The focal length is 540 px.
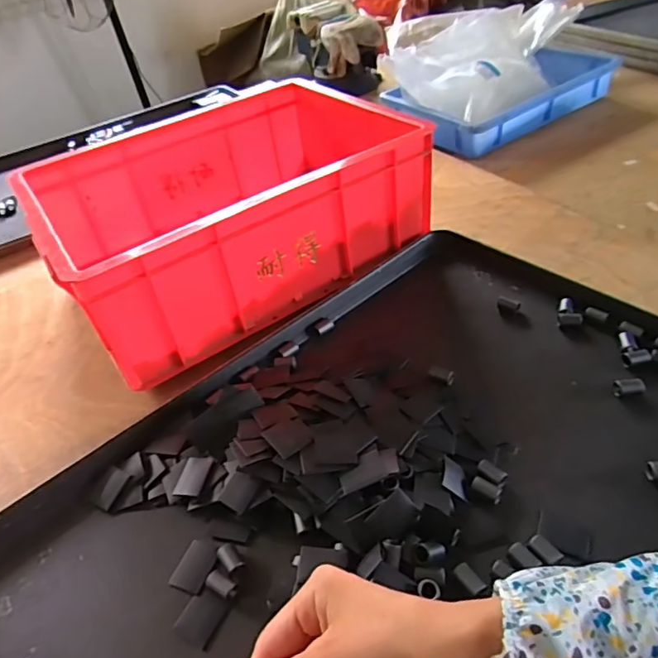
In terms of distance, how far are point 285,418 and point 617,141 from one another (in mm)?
761

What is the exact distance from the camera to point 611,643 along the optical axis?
10.07 inches

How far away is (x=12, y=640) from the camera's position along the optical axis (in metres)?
0.376

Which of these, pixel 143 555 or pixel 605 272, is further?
pixel 605 272

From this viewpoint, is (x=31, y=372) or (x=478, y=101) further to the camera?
(x=478, y=101)

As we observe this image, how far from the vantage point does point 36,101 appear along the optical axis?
2440 mm

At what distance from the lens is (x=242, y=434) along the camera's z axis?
0.437 meters

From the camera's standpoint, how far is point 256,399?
466 mm

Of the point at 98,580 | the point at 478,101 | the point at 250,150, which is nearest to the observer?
the point at 98,580

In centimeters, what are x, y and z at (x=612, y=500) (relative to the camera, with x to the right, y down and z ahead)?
(21.2, 12.8, 40.4)

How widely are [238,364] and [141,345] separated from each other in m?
0.093

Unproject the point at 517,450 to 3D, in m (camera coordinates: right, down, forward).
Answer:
(0.151, 0.097, 0.433)

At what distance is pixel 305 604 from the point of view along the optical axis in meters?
0.295

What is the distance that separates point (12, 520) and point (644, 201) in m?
0.822

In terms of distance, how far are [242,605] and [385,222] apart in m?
0.411

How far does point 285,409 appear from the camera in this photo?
453mm

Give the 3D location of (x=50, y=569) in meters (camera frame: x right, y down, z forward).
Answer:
(-0.210, 0.182, 0.410)

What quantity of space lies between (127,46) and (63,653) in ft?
8.265

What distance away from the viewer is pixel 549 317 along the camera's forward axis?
541mm

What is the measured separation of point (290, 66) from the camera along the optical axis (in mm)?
2352

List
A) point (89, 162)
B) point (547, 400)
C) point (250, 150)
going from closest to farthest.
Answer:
point (547, 400) → point (89, 162) → point (250, 150)

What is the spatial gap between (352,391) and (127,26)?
259.3cm
